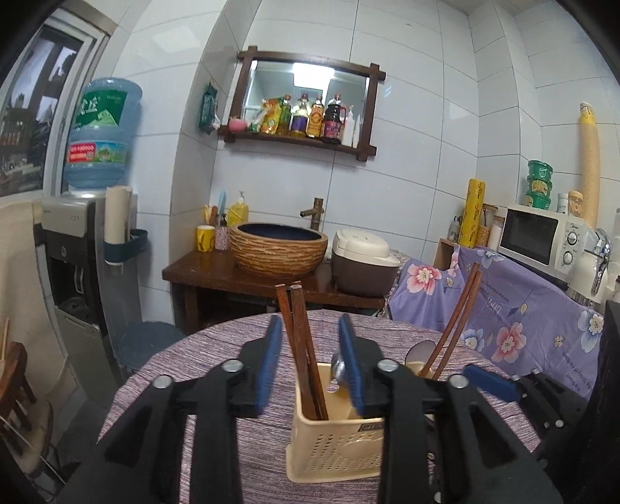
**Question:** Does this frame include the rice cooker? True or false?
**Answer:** true

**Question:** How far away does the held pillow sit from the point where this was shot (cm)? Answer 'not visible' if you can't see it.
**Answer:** not visible

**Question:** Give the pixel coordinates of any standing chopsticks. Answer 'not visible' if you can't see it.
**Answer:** (298, 333)

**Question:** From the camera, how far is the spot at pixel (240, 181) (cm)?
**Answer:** 109.1 cm

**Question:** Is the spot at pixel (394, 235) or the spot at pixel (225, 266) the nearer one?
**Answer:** the spot at pixel (225, 266)

